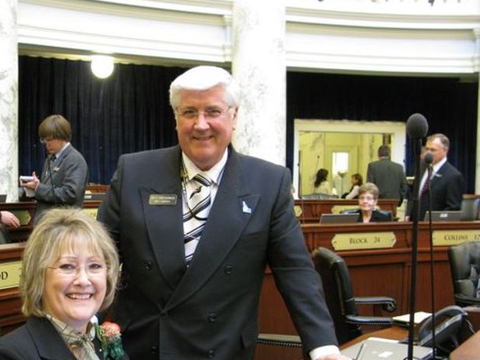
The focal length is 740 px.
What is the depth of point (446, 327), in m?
2.361
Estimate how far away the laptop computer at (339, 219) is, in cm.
581.6
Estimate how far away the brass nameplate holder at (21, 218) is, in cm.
581.6
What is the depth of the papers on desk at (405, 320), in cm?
287.3
